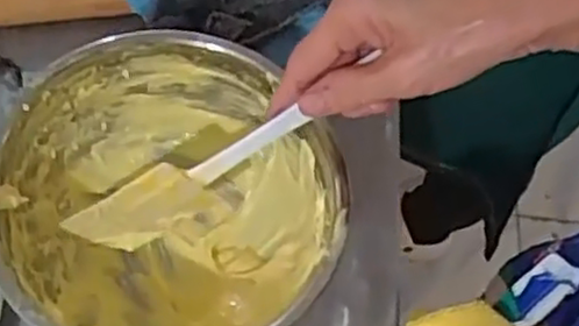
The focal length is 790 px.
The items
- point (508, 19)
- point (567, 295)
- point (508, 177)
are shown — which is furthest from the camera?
point (508, 177)

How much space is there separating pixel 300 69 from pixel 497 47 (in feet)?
0.299

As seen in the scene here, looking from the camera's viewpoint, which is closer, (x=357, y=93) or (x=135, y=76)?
(x=357, y=93)

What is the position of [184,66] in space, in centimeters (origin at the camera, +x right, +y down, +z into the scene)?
(-6.4, -5.8, 47.7)

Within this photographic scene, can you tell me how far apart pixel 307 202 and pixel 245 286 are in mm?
63

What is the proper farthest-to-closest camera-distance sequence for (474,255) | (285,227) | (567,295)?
(474,255) > (285,227) > (567,295)

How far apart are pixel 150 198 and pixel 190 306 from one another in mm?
86

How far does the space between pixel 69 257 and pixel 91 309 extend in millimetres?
34

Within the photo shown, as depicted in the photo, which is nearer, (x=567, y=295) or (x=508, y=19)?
(x=508, y=19)

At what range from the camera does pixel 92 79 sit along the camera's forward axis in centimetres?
46.2

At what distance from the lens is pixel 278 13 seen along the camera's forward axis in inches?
21.92

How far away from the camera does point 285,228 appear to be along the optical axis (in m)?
0.492

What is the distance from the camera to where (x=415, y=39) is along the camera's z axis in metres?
0.347

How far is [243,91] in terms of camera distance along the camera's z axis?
0.483 m

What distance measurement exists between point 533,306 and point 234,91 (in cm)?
21.0

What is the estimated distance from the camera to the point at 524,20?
338 mm

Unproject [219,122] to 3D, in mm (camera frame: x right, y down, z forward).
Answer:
(-45, -26, 503)

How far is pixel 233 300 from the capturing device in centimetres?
47.1

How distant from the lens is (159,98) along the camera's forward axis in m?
0.497

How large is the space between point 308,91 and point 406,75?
0.173ft

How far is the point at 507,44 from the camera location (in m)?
0.344

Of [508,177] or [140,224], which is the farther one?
[508,177]

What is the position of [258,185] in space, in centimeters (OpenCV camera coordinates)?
(-2.0, 1.5, 51.1)
